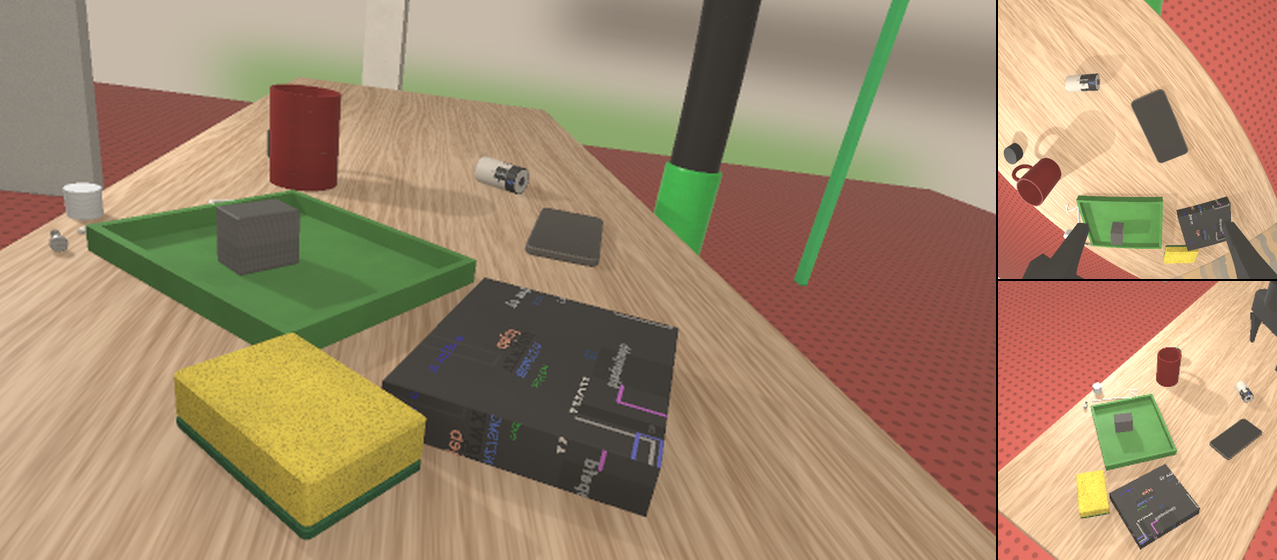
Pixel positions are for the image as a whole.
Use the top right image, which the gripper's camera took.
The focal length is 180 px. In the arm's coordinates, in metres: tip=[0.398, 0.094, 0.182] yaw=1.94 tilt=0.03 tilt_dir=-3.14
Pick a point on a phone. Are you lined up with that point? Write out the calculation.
Phone: pixel (1160, 126)
Going straight down, the gripper lands at: (1153, 126)
Error right in the image ≈ 0.013 m
Error up in the image ≈ 0.000 m
Image right, in the arm's axes = (cos(yaw), sin(yaw)) = (cos(1.94), sin(1.94)) = (-0.361, 0.933)
Image up, in the arm's axes = (-sin(yaw), cos(yaw)) = (-0.933, -0.361)
Move = error right * image right + error up * image up = 0.013 * (-0.361, 0.933) + 0.000 * (-0.933, -0.361) = (-0.005, 0.012) m
New position = tip + move = (0.398, 0.094) + (-0.005, 0.012) = (0.393, 0.106) m
Distance to move = sqrt((-0.005)^2 + 0.012^2) = 0.013 m
Lined up (within 0.02 m)? 0.013 < 0.02, so yes
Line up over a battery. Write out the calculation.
Battery: pixel (1082, 83)
Going straight down, the gripper lands at: (1153, 126)
Error right in the image ≈ -0.128 m
Error up in the image ≈ 0.093 m
Image right, in the arm's axes = (cos(yaw), sin(yaw)) = (cos(1.94), sin(1.94)) = (-0.361, 0.933)
Image up, in the arm's axes = (-sin(yaw), cos(yaw)) = (-0.933, -0.361)
Move = error right * image right + error up * image up = -0.128 * (-0.361, 0.933) + 0.093 * (-0.933, -0.361) = (-0.041, -0.153) m
New position = tip + move = (0.398, 0.094) + (-0.041, -0.153) = (0.357, -0.059) m
Distance to move = sqrt((-0.041)^2 + (-0.153)^2) = 0.158 m
Lined up to begin with (within 0.02 m)? 0.158 >= 0.02, so no
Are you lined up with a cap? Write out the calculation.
Cap: pixel (1013, 153)
Going straight down, the gripper lands at: (1153, 126)
Error right in the image ≈ -0.341 m
Error up in the image ≈ -0.045 m
Image right, in the arm's axes = (cos(yaw), sin(yaw)) = (cos(1.94), sin(1.94)) = (-0.361, 0.933)
Image up, in the arm's axes = (-sin(yaw), cos(yaw)) = (-0.933, -0.361)
Move = error right * image right + error up * image up = -0.341 * (-0.361, 0.933) + (-0.045) * (-0.933, -0.361) = (0.165, -0.302) m
New position = tip + move = (0.398, 0.094) + (0.165, -0.302) = (0.563, -0.208) m
Distance to move = sqrt(0.165^2 + (-0.302)^2) = 0.344 m
Lined up (within 0.02 m)? 0.344 >= 0.02, so no
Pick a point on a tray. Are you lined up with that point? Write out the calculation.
Tray: pixel (1132, 218)
Going straight down, the gripper lands at: (1153, 126)
Error right in the image ≈ -0.059 m
Error up in the image ≈ -0.249 m
Image right, in the arm's axes = (cos(yaw), sin(yaw)) = (cos(1.94), sin(1.94)) = (-0.361, 0.933)
Image up, in the arm's axes = (-sin(yaw), cos(yaw)) = (-0.933, -0.361)
Move = error right * image right + error up * image up = -0.059 * (-0.361, 0.933) + (-0.249) * (-0.933, -0.361) = (0.254, 0.035) m
New position = tip + move = (0.398, 0.094) + (0.254, 0.035) = (0.652, 0.129) m
Distance to move = sqrt(0.254^2 + 0.035^2) = 0.256 m
Lined up (within 0.02 m)? 0.256 >= 0.02, so no
